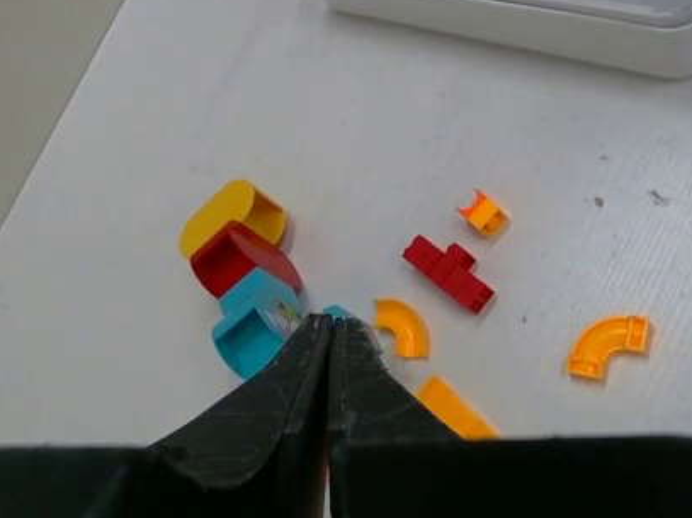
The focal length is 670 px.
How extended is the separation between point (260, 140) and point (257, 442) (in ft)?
1.331

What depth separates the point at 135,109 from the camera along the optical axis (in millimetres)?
554

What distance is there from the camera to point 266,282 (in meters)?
0.362

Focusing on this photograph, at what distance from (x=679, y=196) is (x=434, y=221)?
0.126 metres

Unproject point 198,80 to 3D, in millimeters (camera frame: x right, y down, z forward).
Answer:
(-116, -140, 524)

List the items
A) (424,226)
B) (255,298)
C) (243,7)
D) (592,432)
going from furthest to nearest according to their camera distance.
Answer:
1. (243,7)
2. (424,226)
3. (255,298)
4. (592,432)

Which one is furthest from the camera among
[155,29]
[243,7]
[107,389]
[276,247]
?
[155,29]

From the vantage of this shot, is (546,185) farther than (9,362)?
No

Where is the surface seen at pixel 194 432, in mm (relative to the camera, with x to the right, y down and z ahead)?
(-19, 22, 84)

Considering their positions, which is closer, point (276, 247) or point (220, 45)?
point (276, 247)

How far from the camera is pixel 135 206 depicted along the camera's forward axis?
515mm

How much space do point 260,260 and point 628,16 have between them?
0.224m

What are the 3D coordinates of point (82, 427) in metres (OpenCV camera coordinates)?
(-0.186, 0.119, 0.469)

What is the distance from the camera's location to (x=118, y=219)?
521 mm

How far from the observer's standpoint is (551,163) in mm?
351

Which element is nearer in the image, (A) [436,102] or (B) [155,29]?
(A) [436,102]

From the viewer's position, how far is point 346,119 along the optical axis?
0.433 m

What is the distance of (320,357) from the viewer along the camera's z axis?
117 millimetres

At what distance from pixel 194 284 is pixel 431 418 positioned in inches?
15.21

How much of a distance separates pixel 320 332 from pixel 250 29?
42.8cm

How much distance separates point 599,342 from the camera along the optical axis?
0.307 meters

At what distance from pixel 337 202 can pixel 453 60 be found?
112 mm

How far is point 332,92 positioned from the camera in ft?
1.468
